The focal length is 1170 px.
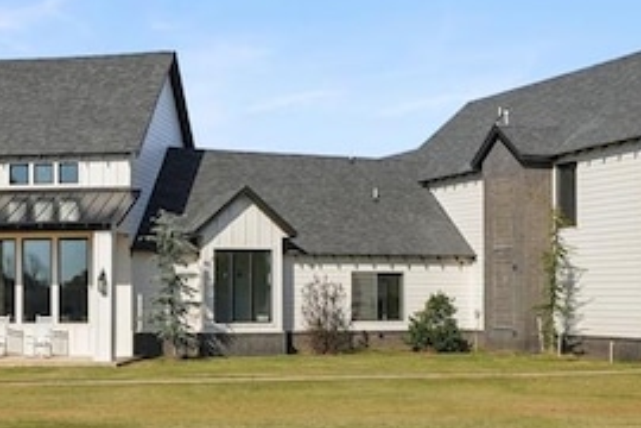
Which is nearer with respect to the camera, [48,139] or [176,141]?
[48,139]

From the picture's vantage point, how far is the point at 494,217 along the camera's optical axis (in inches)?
1460

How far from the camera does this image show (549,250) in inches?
1381

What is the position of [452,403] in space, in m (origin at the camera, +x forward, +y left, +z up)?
(22.57, -2.52, -3.63)

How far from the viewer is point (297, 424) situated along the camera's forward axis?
61.7 feet

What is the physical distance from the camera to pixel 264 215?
1339 inches

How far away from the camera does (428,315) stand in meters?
36.3

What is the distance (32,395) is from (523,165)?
58.5ft

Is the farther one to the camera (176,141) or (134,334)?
(176,141)

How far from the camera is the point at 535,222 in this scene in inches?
1400

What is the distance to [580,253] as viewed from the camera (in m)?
34.5

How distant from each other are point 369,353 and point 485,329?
167 inches

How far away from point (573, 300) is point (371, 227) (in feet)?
22.2

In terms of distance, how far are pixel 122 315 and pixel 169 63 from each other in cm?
948

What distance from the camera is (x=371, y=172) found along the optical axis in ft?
135

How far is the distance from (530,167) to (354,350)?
755 cm

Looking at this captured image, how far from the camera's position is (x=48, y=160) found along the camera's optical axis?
111 ft

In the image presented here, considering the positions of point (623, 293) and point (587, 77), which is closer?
point (623, 293)

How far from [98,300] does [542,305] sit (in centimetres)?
1302

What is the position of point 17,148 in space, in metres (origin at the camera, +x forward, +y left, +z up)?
(33.90, 8.85, 1.92)

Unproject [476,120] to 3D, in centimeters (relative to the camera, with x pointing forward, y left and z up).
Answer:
(4327, -558, 336)
